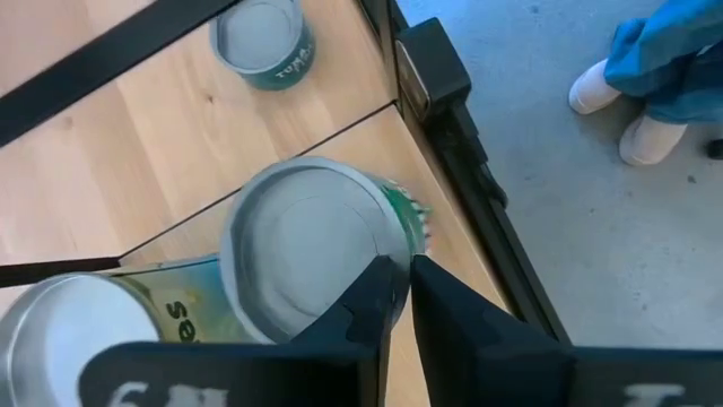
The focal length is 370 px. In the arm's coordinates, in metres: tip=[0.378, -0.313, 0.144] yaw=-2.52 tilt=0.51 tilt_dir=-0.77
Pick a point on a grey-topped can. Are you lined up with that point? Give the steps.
Grey-topped can: pixel (311, 243)
Where the gripper would land: (401, 266)
Gap right in the image ≈ -0.027 m
Gap up in the image ≈ 0.008 m
Image right, in the arm's axes = (cos(yaw), sin(yaw)) = (cos(-2.52), sin(-2.52)) = (-0.813, -0.582)
Image up, in the arm's axes = (-sin(yaw), cos(yaw)) = (0.582, -0.813)
Move = gap right * image right + gap up * image up = -0.027 * (-0.813, -0.582) + 0.008 * (0.582, -0.813) = (0.027, 0.009) m
Target = tip + move = (0.378, -0.313) + (0.027, 0.009) = (0.405, -0.304) m
Distance to move = sqrt(0.027^2 + 0.009^2) = 0.028 m
Lined up (within 0.02 m)? 0.028 >= 0.02, so no
